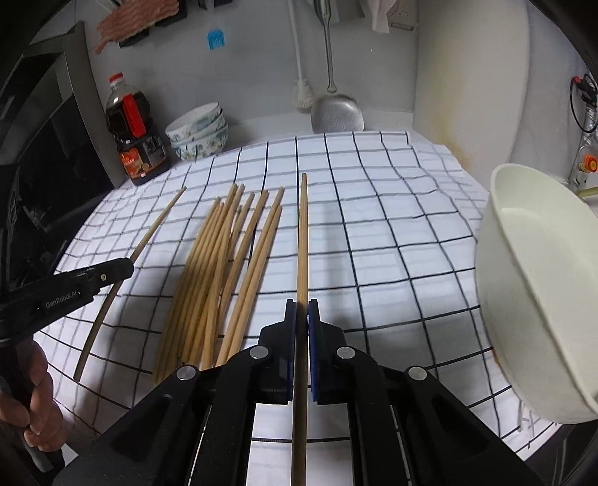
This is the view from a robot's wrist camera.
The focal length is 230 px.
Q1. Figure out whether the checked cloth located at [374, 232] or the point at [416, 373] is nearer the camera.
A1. point at [416, 373]

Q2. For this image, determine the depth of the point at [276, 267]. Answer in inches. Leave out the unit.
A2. 8.2

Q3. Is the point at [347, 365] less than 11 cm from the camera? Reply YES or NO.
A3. YES

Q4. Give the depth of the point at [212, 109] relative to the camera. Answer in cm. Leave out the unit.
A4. 32.0

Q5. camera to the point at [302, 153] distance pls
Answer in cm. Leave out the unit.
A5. 33.4

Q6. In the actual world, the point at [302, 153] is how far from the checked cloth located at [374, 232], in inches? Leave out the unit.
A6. 7.5

